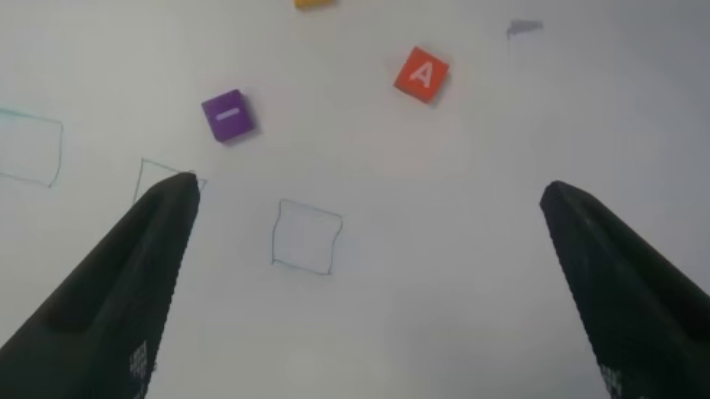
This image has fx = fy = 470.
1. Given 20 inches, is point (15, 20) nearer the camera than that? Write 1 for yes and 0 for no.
1
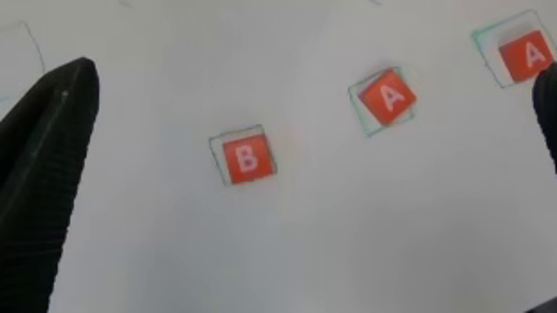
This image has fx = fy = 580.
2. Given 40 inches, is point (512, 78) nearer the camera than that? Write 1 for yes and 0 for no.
1
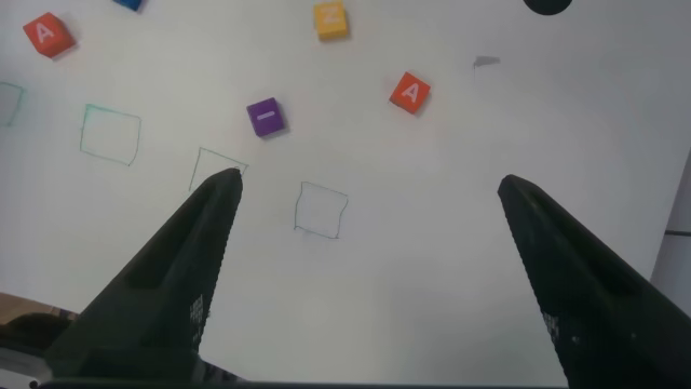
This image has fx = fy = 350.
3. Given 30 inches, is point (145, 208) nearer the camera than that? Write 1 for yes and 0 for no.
1
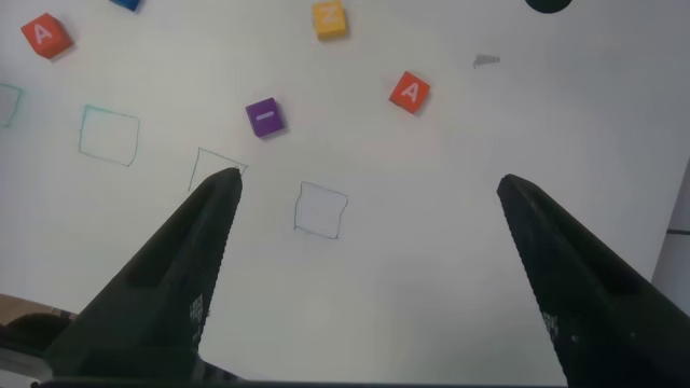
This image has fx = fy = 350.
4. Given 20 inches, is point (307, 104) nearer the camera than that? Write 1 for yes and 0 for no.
1
